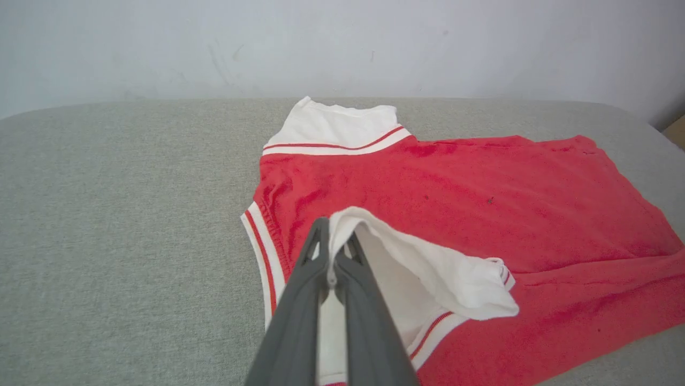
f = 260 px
Tell which is farther away: the point at (457, 128) or the pale wall @ (343, 49).
Answer:
pale wall @ (343, 49)
Looking at this photo, what's the depth of the point at (539, 46) (centimetres)? No need to be exact. Leave out the unit.
Answer:
49
Let me know the depth of the point at (510, 112). Report lengths in centimetres. No need to be exact. Leave out the unit.
Answer:
37
How far is the pale wall @ (343, 49) away from the point at (539, 46) (centimetres)? No need to be exact. Leave out the unit.
Answer:
39
What depth would a depth sensor at the camera report for the point at (161, 306) (centimetres)? No need to be exact. Leave out the unit.
Answer:
17
